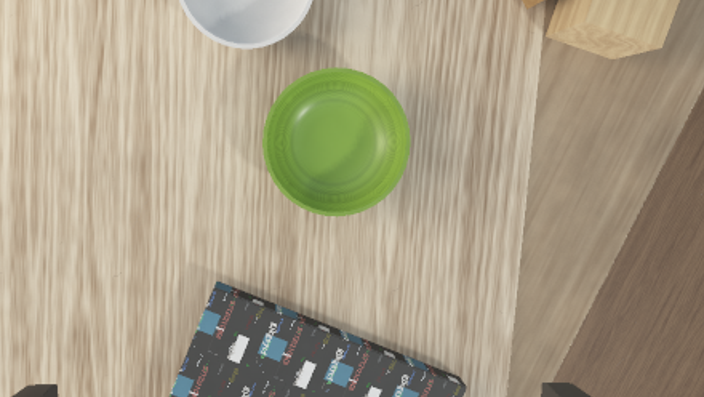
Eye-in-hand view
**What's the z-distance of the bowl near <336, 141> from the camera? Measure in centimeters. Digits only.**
41.3

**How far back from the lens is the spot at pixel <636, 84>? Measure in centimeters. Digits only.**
44.1

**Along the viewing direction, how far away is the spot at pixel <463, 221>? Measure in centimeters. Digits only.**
43.6

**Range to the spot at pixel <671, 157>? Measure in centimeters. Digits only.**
143.5

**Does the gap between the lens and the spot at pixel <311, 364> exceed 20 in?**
no

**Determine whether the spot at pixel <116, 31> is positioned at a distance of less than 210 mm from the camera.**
no

